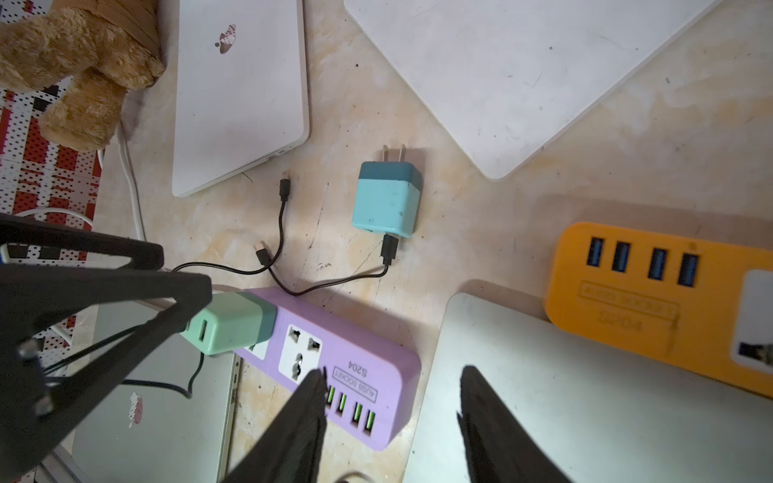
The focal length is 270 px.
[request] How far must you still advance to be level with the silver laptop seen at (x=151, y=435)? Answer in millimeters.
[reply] 111 millimeters.
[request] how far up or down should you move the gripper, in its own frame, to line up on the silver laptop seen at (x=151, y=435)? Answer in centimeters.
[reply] 22.7 centimeters down.
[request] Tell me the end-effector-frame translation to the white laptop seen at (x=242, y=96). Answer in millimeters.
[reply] 158 millimeters left, then 85 millimeters up, then 256 millimeters forward.
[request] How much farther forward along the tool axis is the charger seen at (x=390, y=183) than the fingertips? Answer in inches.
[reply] 4.5 inches.
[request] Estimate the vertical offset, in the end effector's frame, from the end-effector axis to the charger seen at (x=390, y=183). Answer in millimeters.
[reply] 37 millimeters up.
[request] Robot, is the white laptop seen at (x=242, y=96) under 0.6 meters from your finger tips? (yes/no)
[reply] Yes.
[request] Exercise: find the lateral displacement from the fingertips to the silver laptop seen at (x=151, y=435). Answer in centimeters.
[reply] 26.3 centimeters left.
